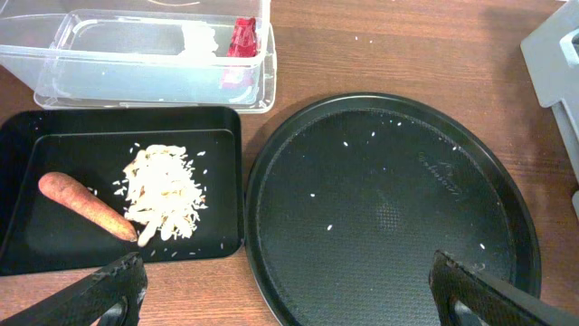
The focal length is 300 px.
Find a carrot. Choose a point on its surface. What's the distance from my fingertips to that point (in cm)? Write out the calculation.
Where the fingertips would meet: pixel (287, 267), depth ≈ 9.5 cm
Carrot: pixel (61, 188), depth ≈ 31.3 cm
Forward = object depth - fingertip depth = 31.3 - 9.5 = 21.8 cm
Right of the fingertips ≈ -24.6 cm
Down from the fingertips ≈ -0.7 cm
Straight-line distance = √(forward² + right² + down²) = √(21.8² + (-24.6)² + (-0.7)²) = 32.9 cm
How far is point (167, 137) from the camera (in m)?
0.39
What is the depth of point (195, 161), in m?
0.38
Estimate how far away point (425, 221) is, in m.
0.38
